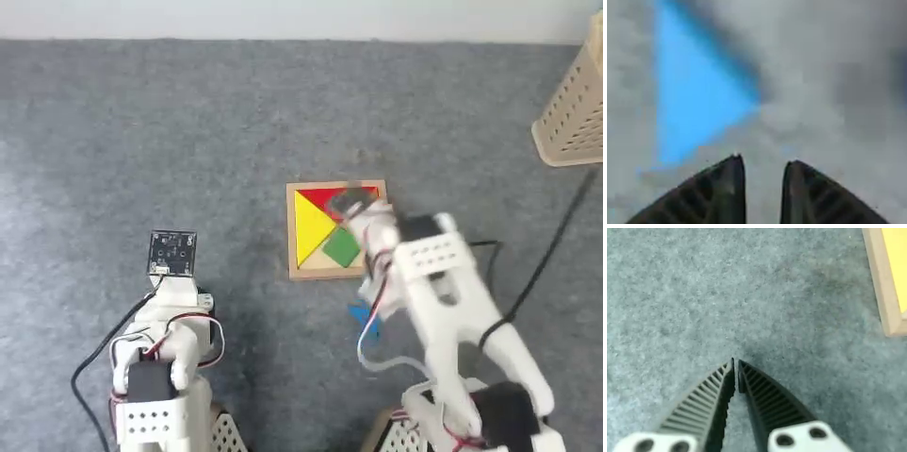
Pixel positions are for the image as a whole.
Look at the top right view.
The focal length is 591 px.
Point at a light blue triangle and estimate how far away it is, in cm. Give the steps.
Position in the image: (693, 85)
Edges: (656, 79), (757, 77)
Size in the image = sqrt((757 - 656)**2 + (79 - 77)**2) = 101 px
Real size ~ 2.5 cm
Distance = focal length * real size / size in the image = 591 * 2.5 / 101 = 14.6 cm
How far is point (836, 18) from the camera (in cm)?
14.1
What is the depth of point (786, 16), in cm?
14.1
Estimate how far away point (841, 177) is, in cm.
16.2
